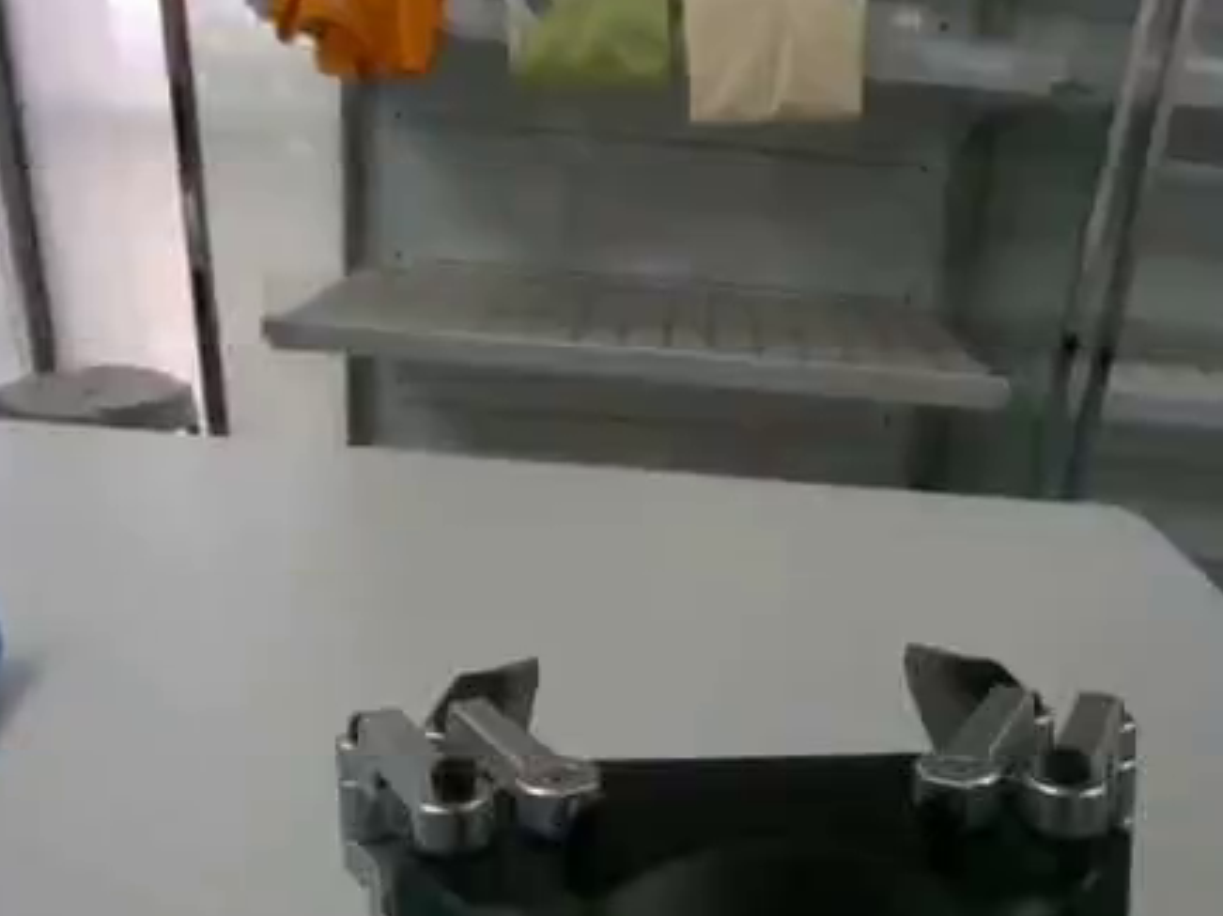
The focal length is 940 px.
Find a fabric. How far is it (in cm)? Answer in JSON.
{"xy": [773, 21], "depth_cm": 98.7}
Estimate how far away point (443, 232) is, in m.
1.427
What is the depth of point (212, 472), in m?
0.548
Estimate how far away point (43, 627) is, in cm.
38.8
